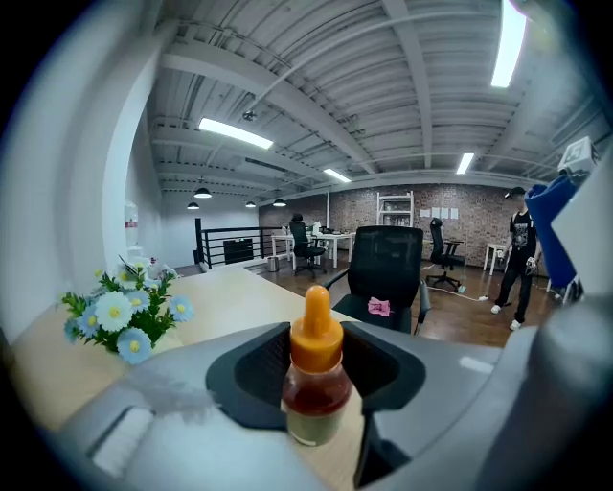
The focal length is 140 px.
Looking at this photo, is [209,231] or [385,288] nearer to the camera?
[385,288]

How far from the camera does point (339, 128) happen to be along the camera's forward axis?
221.4cm

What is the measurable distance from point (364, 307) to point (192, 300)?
0.967 meters

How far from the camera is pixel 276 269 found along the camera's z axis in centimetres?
313.9

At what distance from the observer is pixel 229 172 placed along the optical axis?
165.48 inches

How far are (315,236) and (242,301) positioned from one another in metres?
3.173

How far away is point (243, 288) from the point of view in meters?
0.484

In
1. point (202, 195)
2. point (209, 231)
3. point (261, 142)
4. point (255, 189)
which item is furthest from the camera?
point (255, 189)

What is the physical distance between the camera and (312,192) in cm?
551.4

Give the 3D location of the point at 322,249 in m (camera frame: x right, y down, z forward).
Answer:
(0.243, 0.031, 2.806)

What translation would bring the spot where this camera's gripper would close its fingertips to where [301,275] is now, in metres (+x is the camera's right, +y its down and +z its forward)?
(-0.181, 0.497, 2.748)

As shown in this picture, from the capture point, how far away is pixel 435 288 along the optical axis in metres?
1.953

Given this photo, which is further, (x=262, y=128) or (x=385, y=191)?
(x=385, y=191)

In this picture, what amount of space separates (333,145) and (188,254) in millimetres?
6280

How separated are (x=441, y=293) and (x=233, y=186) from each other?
23.305 feet

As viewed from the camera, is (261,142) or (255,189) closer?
(261,142)

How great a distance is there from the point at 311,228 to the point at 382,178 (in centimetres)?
281.5

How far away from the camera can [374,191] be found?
433.8cm

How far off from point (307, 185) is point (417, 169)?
3758mm

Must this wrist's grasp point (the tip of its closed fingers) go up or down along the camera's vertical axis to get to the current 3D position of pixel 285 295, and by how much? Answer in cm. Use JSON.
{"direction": "down", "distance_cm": 9.4}

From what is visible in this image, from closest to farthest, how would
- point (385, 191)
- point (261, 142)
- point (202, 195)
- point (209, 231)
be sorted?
point (261, 142) < point (209, 231) < point (202, 195) < point (385, 191)

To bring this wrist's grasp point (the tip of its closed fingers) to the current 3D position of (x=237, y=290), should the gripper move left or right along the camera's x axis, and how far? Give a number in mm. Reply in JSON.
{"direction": "left", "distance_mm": 262}

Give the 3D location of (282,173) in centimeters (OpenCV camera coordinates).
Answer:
(-86.2, -233.5, 414.7)

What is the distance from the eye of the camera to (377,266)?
0.956m

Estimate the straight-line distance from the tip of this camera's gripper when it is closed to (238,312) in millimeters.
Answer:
319

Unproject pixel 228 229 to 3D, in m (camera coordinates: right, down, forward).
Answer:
(-1.914, -0.438, 3.124)

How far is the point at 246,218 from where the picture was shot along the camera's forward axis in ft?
19.943
